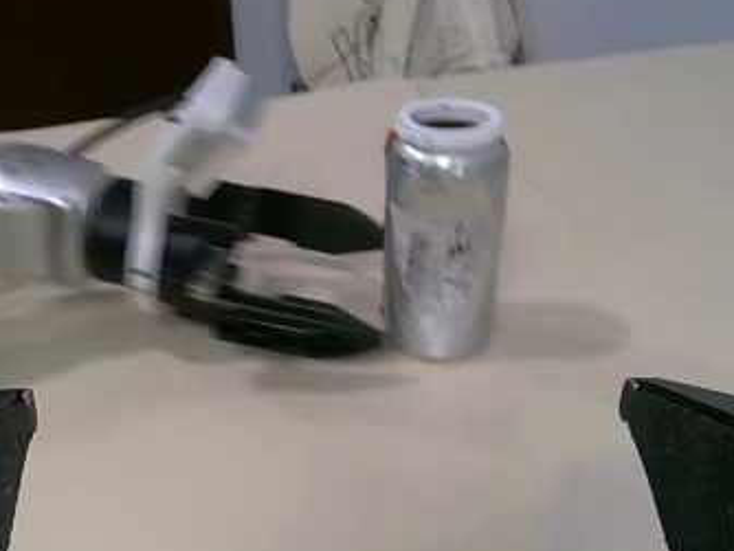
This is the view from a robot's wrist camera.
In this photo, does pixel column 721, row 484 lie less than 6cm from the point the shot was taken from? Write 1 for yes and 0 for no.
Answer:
0
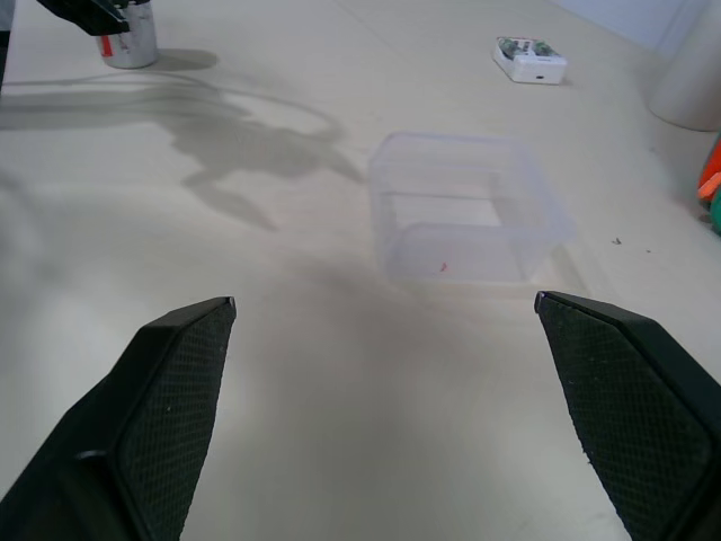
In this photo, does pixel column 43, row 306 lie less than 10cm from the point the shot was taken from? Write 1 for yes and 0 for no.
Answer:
0
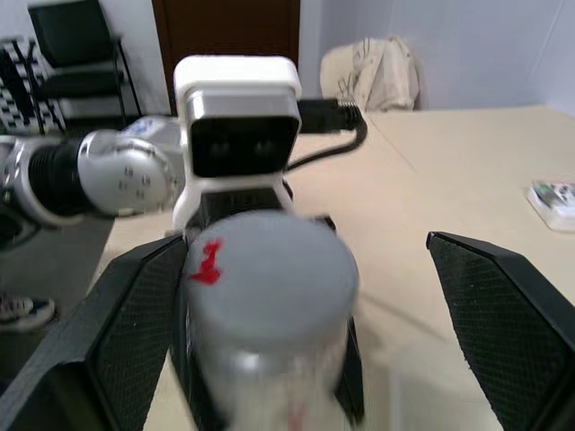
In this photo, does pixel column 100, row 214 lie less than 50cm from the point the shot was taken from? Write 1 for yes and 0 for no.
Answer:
1
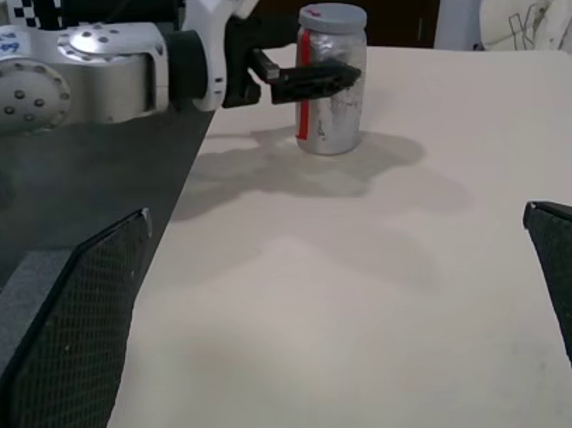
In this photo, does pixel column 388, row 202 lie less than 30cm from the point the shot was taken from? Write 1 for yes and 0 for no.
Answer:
0
